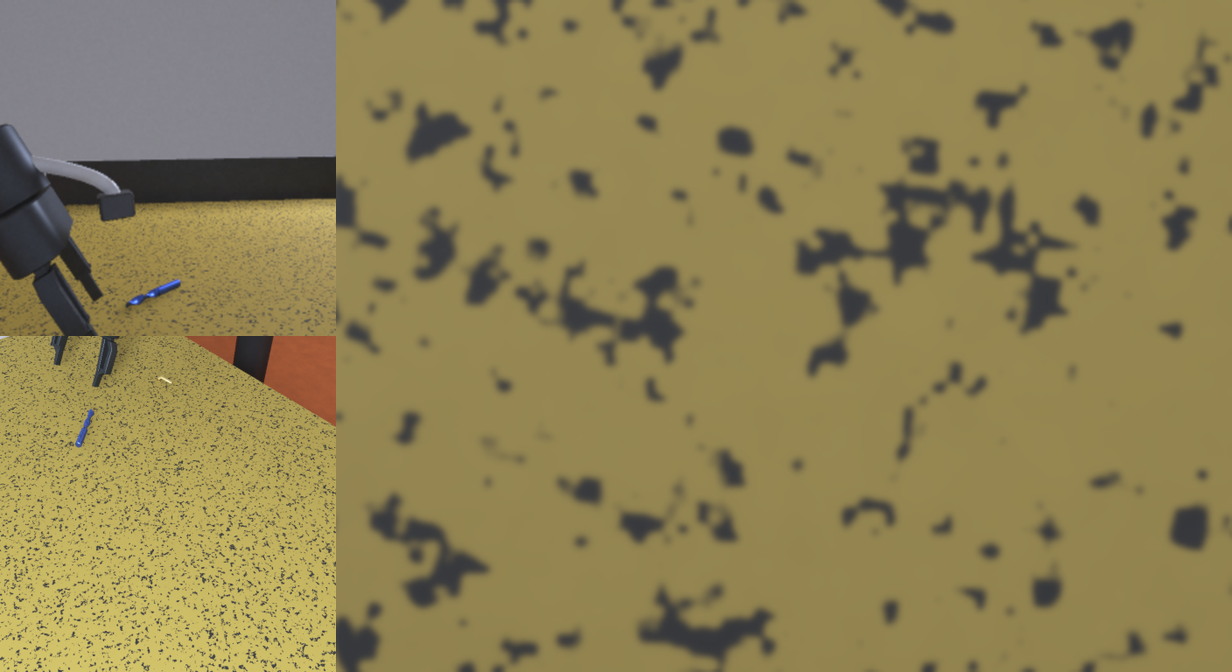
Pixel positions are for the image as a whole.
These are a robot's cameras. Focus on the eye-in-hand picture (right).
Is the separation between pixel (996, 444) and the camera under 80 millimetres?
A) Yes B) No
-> B)
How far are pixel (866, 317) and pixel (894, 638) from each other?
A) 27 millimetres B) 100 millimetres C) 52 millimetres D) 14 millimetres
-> A)
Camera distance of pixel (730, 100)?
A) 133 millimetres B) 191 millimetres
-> A)
